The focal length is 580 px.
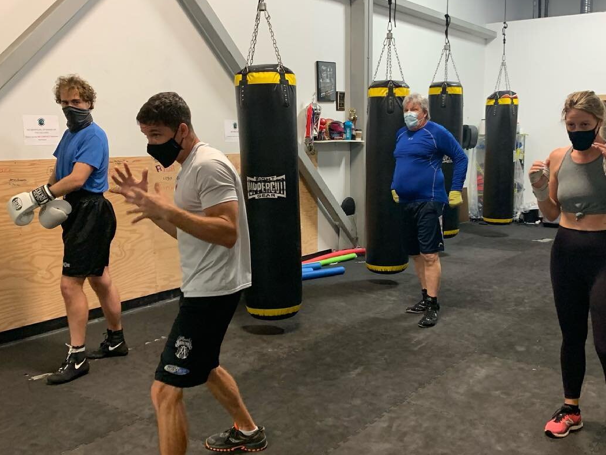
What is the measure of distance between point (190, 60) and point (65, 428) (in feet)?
10.5

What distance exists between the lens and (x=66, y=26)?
13.4ft

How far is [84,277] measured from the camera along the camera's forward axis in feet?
11.0

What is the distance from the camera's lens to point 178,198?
6.68ft

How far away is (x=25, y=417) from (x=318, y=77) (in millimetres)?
4353

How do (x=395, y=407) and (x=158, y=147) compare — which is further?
(x=395, y=407)

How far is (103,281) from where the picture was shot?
3463 millimetres

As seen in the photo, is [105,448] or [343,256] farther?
[343,256]

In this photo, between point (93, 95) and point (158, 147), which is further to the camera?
point (93, 95)

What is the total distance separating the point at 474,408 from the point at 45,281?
9.73ft

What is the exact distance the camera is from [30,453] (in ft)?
8.47

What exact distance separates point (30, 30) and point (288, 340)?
2.62 metres

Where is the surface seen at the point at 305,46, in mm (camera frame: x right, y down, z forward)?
(33, -1860, 5960)

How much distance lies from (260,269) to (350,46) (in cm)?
351

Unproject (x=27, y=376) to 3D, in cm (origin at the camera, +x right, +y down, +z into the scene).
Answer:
(-159, 86, 340)

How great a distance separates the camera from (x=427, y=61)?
797 centimetres

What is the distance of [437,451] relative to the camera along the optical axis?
249cm

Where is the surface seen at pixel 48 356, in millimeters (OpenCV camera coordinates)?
(-1600, 812, 3705)

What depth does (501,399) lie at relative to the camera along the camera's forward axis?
296 cm

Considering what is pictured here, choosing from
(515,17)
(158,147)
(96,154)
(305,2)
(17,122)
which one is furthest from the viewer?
(515,17)

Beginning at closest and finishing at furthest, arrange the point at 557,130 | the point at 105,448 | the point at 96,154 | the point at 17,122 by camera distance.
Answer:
the point at 105,448
the point at 96,154
the point at 17,122
the point at 557,130

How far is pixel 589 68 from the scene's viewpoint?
8.16 meters

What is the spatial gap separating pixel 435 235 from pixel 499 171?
3.25 metres
